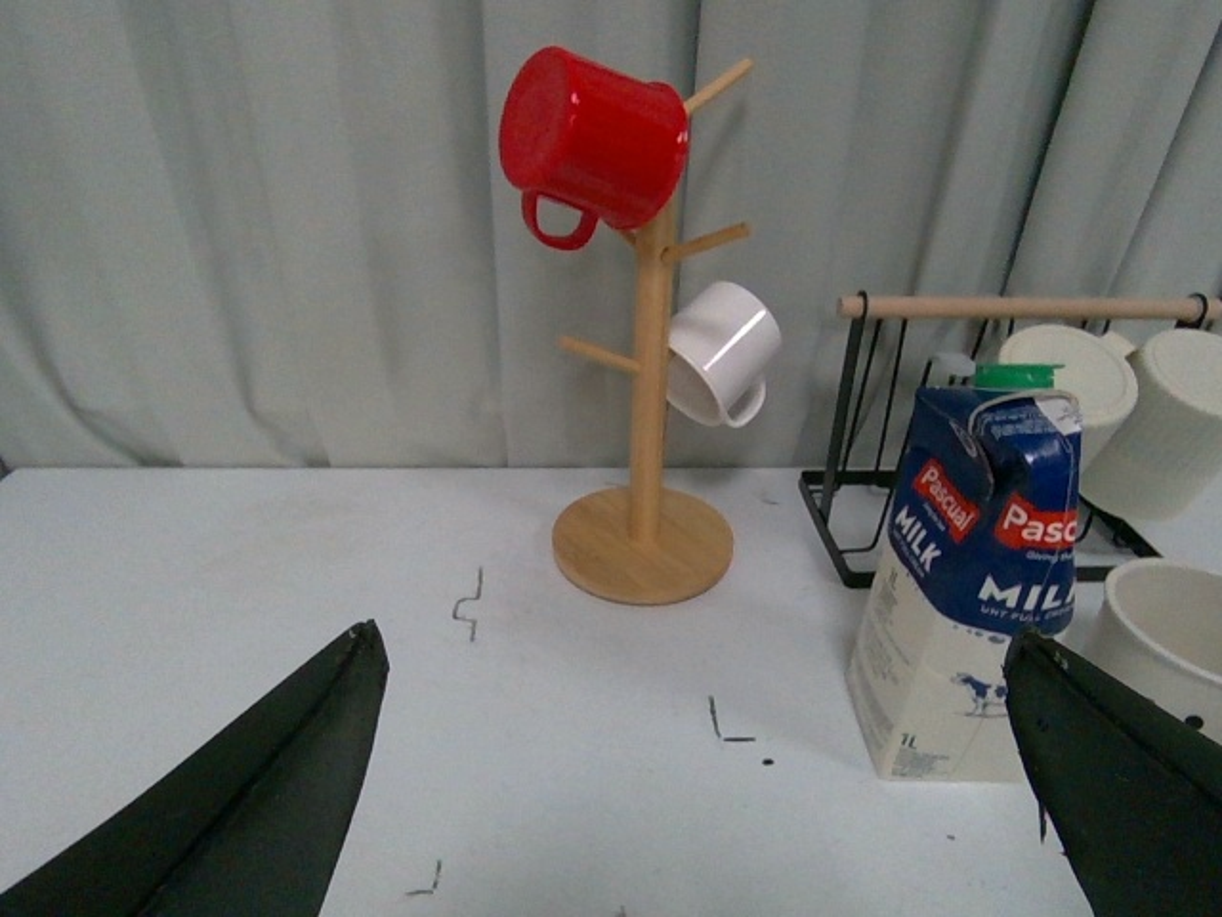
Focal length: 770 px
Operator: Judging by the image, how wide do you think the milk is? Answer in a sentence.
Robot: To grasp the milk, the gripper must open about 90 millimetres.
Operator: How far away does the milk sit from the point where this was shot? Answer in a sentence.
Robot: Along the camera's viewing axis, the milk is 304 millimetres out.
